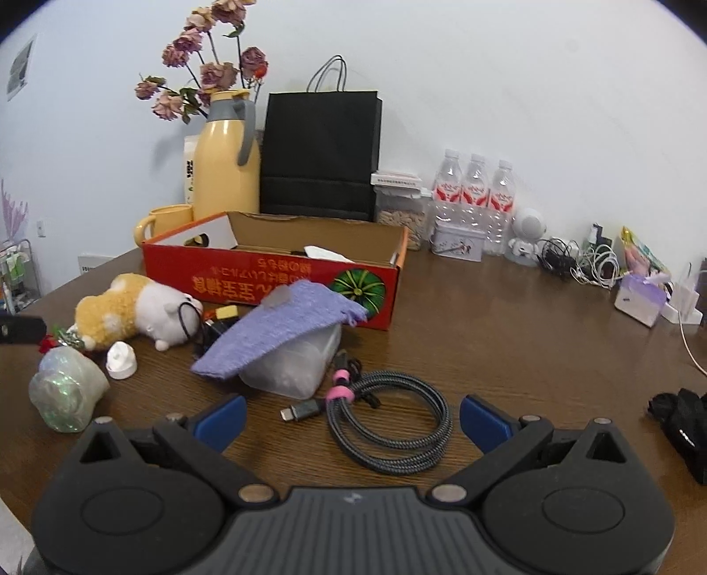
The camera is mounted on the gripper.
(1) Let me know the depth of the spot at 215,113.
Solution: 499 millimetres
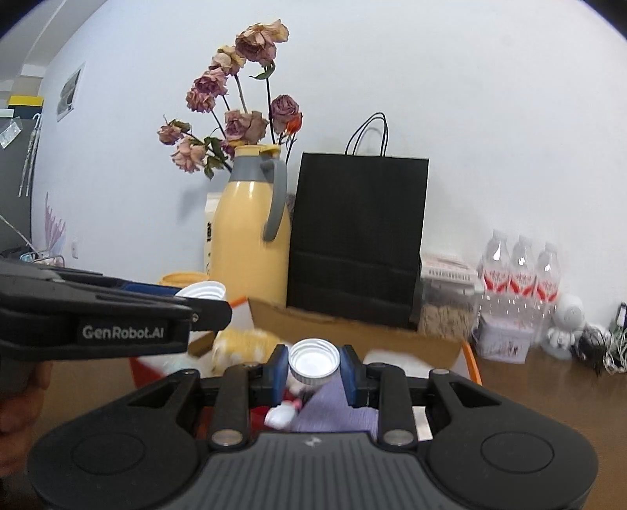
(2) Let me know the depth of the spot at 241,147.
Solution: 436 millimetres
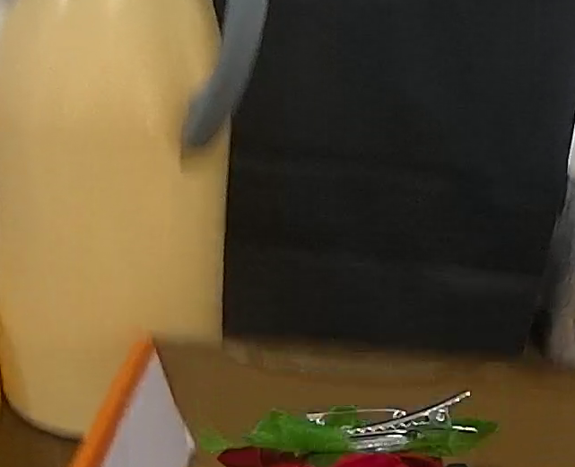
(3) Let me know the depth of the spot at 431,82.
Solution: 430 millimetres
